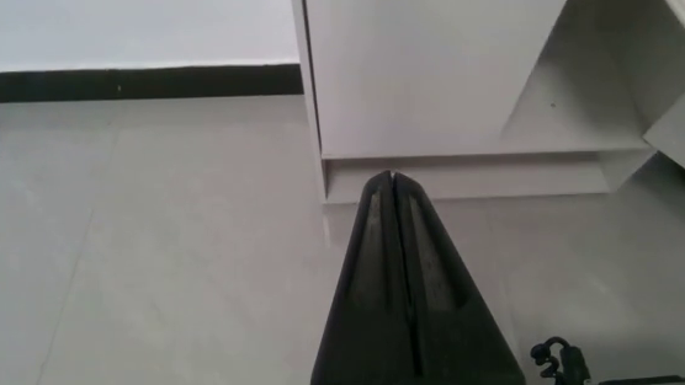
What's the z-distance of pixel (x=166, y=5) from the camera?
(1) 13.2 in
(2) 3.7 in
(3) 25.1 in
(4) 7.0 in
3
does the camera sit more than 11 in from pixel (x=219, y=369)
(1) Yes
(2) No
1
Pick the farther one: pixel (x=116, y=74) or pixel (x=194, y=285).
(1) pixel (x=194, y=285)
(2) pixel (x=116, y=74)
2
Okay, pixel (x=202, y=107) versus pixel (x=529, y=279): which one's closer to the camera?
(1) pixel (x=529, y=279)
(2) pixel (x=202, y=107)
1
